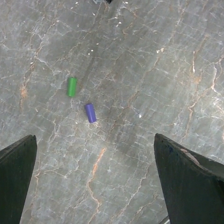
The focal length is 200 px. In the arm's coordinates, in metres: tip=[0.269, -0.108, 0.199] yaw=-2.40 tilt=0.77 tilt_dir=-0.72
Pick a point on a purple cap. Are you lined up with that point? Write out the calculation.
Purple cap: at (90, 112)
Spot straight below the gripper: (107, 111)
Offset right in the picture ~ -0.027 m
Offset up in the picture ~ -0.003 m
Picture right, in the arm's axes = (cos(yaw), sin(yaw)) = (cos(-2.40), sin(-2.40)) = (-0.737, -0.675)
Picture up, in the arm's axes = (-sin(yaw), cos(yaw)) = (0.675, -0.737)
Move = offset right * picture right + offset up * picture up = -0.027 * (-0.737, -0.675) + (-0.003) * (0.675, -0.737) = (0.018, 0.020) m
New position = tip + move = (0.269, -0.108) + (0.018, 0.020) = (0.287, -0.088) m
Length of the move = sqrt(0.018**2 + 0.020**2) = 0.027 m
Lined up (within 0.02 m)? 0.027 >= 0.02, so no
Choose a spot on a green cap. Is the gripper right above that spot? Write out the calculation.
Green cap: at (71, 86)
Spot straight below the gripper: (107, 111)
Offset right in the picture ~ -0.056 m
Offset up in the picture ~ 0.040 m
Picture right, in the arm's axes = (cos(yaw), sin(yaw)) = (cos(-2.40), sin(-2.40)) = (-0.737, -0.675)
Picture up, in the arm's axes = (-sin(yaw), cos(yaw)) = (0.675, -0.737)
Move = offset right * picture right + offset up * picture up = -0.056 * (-0.737, -0.675) + 0.040 * (0.675, -0.737) = (0.068, 0.008) m
New position = tip + move = (0.269, -0.108) + (0.068, 0.008) = (0.337, -0.100) m
Length of the move = sqrt(0.068**2 + 0.008**2) = 0.068 m
Lined up (within 0.02 m)? 0.068 >= 0.02, so no
